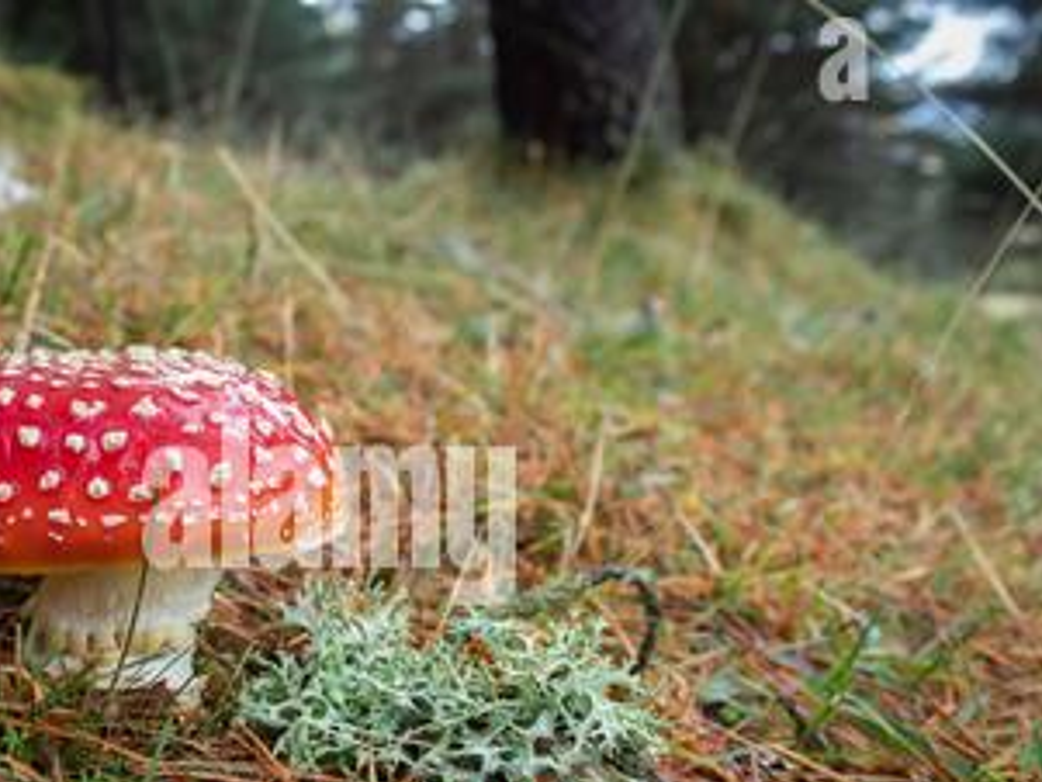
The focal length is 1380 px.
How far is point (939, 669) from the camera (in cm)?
40.3
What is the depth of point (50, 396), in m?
0.300
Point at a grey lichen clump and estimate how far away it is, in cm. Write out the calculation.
Position in the image: (465, 707)
Edges: (268, 662), (659, 749)
Apparent size = sqrt((659 - 268)**2 + (749 - 662)**2) = 401 px
Actual size ~ 9.2 cm
Distance = focal length * actual size / apparent size = 1380 * 9.2 / 401 = 31.7 cm
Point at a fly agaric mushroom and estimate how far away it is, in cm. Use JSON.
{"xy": [112, 493], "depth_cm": 29.2}
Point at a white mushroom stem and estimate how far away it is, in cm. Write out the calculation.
Position in the image: (122, 624)
Edges: (29, 634), (205, 614)
Apparent size = sqrt((205 - 29)**2 + (634 - 614)**2) = 177 px
Actual size ~ 4.3 cm
Distance = focal length * actual size / apparent size = 1380 * 4.3 / 177 = 33.5 cm
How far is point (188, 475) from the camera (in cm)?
29.7
